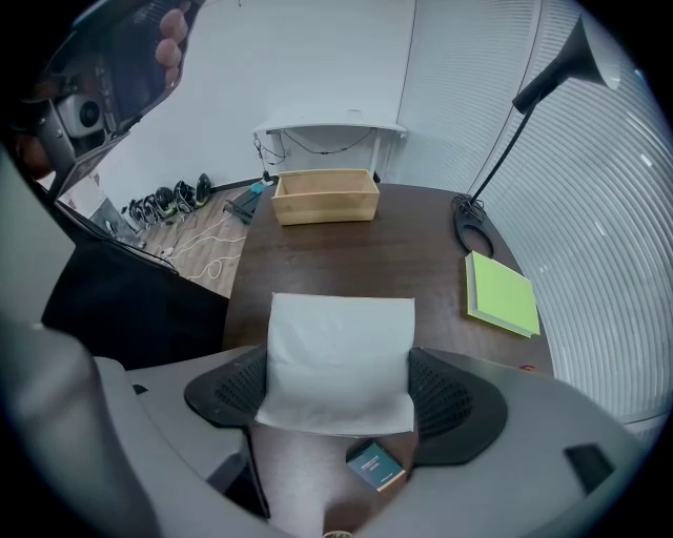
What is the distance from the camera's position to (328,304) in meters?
0.086

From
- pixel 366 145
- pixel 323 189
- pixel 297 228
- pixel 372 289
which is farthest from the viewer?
pixel 366 145

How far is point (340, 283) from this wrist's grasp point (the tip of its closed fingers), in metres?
0.189

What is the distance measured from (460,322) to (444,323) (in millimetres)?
39

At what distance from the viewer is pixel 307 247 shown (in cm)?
33.3

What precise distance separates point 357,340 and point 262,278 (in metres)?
0.265

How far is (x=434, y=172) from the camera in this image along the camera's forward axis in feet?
2.728

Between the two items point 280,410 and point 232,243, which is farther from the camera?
point 232,243

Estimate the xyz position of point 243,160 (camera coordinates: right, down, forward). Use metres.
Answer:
(-1.112, -1.327, 1.495)

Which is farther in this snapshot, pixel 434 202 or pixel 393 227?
pixel 434 202

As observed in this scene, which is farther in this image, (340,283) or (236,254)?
(236,254)

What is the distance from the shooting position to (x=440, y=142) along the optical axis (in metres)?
0.692

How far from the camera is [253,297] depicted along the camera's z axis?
0.894 ft

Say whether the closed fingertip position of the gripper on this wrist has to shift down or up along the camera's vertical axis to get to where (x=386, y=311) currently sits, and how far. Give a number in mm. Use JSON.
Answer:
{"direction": "up", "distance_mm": 31}

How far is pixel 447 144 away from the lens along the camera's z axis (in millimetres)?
642

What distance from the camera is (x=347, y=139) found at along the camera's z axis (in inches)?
55.35

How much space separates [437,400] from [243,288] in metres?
0.323

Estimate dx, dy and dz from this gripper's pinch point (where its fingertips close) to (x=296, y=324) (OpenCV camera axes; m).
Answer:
(-0.016, -0.024, -0.023)

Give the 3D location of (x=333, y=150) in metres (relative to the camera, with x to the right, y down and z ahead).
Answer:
(-0.035, -1.357, 1.525)

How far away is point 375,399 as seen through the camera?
71 millimetres

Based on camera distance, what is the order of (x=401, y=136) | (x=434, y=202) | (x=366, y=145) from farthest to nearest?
(x=366, y=145), (x=401, y=136), (x=434, y=202)

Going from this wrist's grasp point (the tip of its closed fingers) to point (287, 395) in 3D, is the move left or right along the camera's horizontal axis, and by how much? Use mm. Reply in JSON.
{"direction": "left", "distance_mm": 20}

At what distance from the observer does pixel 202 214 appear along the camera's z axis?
1505 millimetres

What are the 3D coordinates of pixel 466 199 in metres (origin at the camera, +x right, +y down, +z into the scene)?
(0.455, -0.256, 0.438)

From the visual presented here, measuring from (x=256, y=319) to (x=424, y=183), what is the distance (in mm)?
1271

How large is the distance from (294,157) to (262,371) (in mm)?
2079

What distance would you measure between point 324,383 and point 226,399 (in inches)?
1.90
